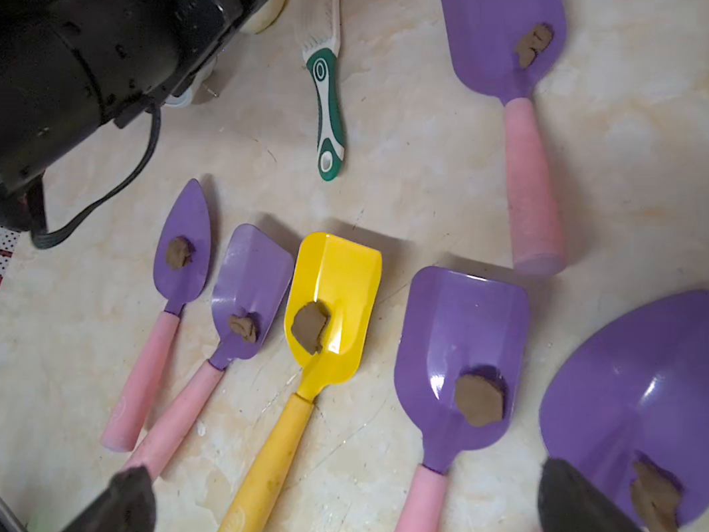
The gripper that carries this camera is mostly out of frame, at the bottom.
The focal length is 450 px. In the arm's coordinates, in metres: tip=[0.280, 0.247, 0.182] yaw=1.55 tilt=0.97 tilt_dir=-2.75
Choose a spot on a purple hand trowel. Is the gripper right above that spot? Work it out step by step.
Purple hand trowel: at (460, 352)
Going straight down, the gripper lands at: (510, 471)
Error right in the picture ≈ -0.018 m
Error up in the picture ≈ 0.057 m
Picture right, in the arm's axes = (cos(yaw), sin(yaw)) = (cos(1.55), sin(1.55)) = (0.021, 1.000)
Picture up, in the arm's axes = (-sin(yaw), cos(yaw)) = (-1.000, 0.021)
Move = error right * picture right + error up * picture up = -0.018 * (0.021, 1.000) + 0.057 * (-1.000, 0.021) = (-0.057, -0.017) m
Target = tip + move = (0.280, 0.247) + (-0.057, -0.017) = (0.223, 0.230) m
Distance to move = sqrt((-0.057)^2 + (-0.017)^2) = 0.059 m
Lined up (within 0.02 m)? 0.059 >= 0.02, so no
